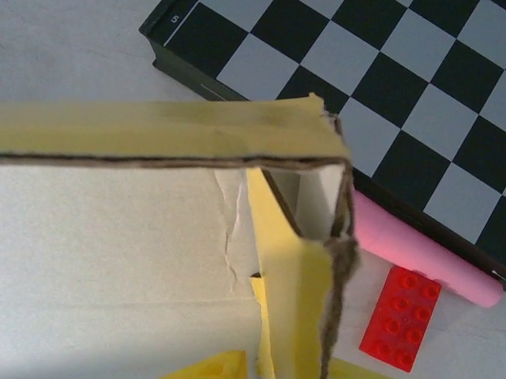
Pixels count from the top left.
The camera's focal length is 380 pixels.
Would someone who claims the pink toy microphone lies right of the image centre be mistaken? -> no
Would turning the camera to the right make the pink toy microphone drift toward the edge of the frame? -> no
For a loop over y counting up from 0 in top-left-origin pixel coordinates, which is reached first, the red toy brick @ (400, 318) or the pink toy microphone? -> the pink toy microphone
